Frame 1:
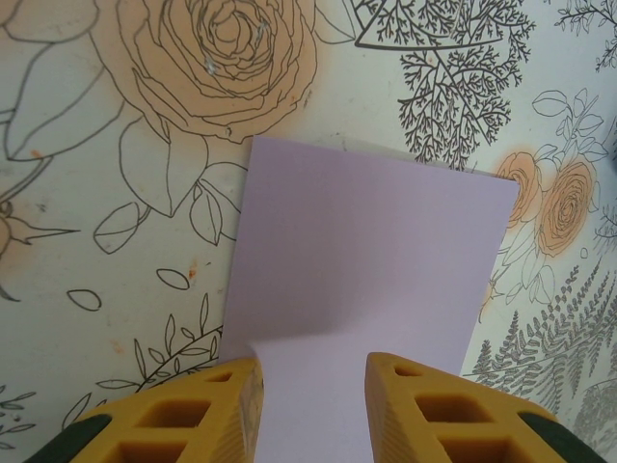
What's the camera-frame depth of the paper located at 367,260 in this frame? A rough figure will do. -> 102mm
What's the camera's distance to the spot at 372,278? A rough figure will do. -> 105mm
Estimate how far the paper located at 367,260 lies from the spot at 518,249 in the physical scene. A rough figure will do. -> 74mm
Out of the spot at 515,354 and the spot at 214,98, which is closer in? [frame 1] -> the spot at 214,98
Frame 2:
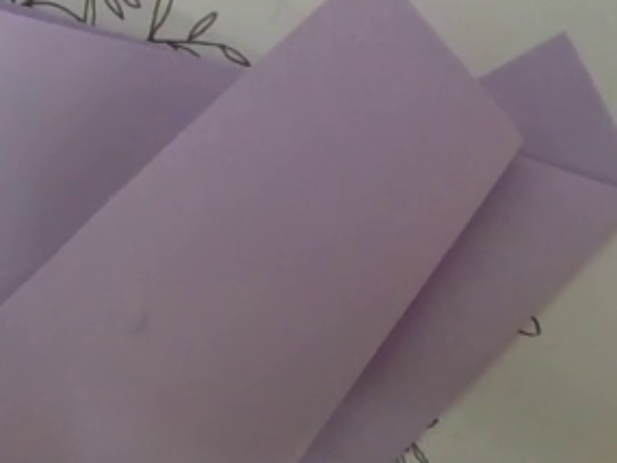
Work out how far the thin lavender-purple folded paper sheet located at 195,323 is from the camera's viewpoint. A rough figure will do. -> 87mm
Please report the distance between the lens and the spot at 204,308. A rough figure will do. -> 86mm
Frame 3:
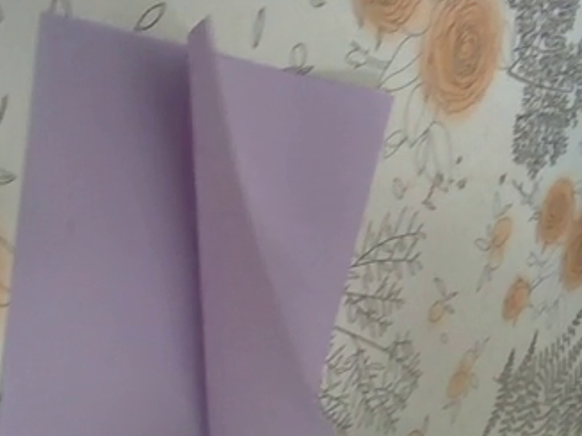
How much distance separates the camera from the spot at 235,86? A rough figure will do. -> 160mm
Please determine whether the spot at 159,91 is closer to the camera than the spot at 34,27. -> no
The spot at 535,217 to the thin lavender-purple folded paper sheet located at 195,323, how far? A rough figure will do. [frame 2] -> 35mm
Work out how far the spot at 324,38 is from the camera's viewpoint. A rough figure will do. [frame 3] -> 176mm
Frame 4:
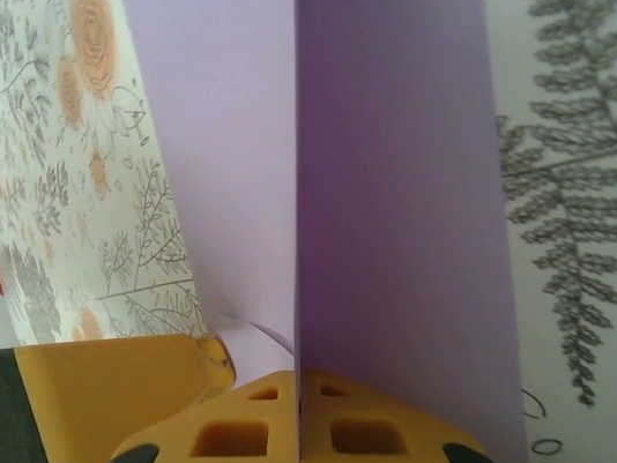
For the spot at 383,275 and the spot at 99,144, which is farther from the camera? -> the spot at 99,144
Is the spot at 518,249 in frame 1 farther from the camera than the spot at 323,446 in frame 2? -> yes
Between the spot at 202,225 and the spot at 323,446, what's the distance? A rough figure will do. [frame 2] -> 30mm
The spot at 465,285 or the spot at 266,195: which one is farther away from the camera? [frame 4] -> the spot at 266,195
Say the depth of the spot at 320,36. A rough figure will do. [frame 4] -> 82mm
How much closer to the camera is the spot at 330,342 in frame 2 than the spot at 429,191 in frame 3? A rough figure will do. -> 140mm
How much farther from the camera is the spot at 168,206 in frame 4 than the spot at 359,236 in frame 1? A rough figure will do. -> 47mm
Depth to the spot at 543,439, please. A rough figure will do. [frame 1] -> 55mm
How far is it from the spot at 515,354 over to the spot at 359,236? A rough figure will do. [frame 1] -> 116mm
